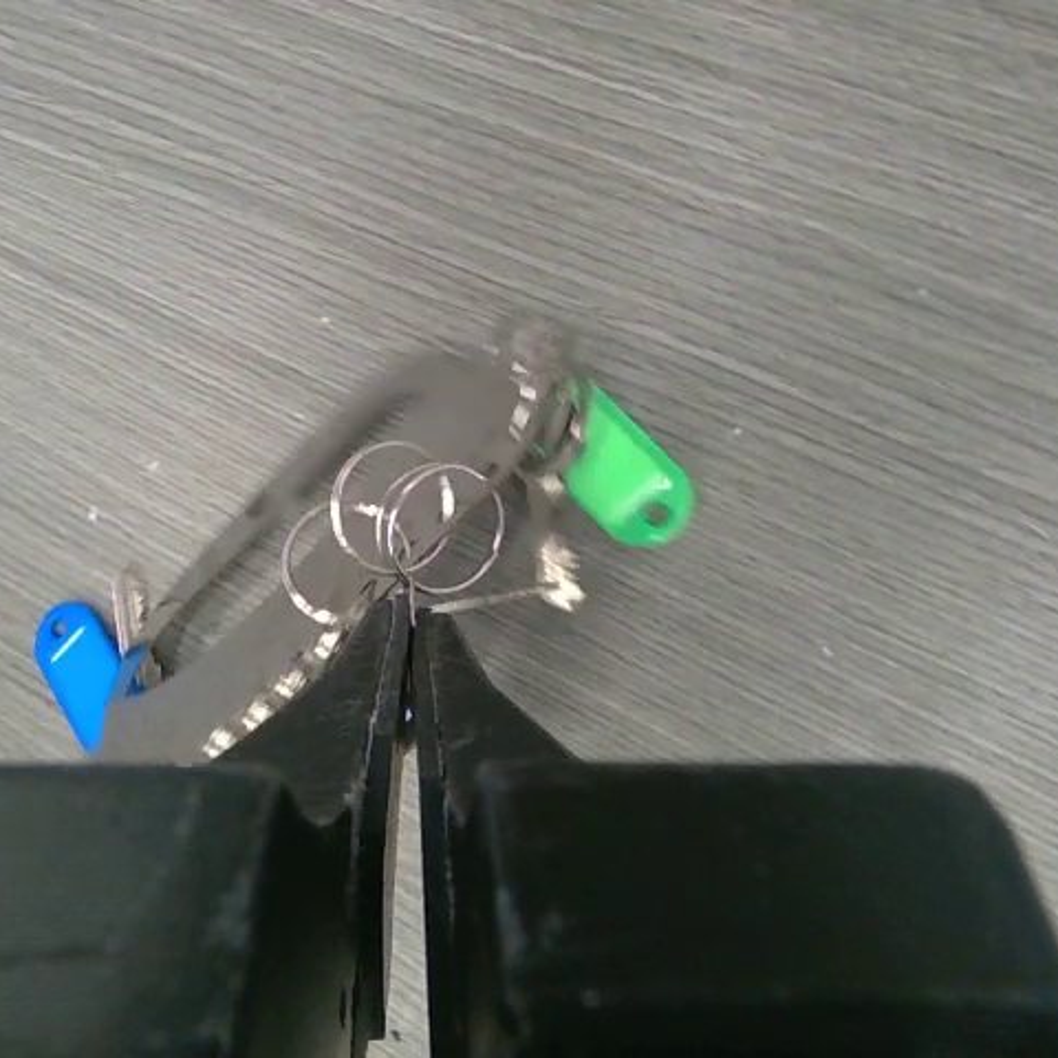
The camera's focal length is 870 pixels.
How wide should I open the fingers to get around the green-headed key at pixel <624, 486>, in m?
roughly 0.03 m
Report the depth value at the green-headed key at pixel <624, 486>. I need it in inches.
roughly 7 in
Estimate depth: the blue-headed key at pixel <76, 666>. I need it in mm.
roughly 234 mm
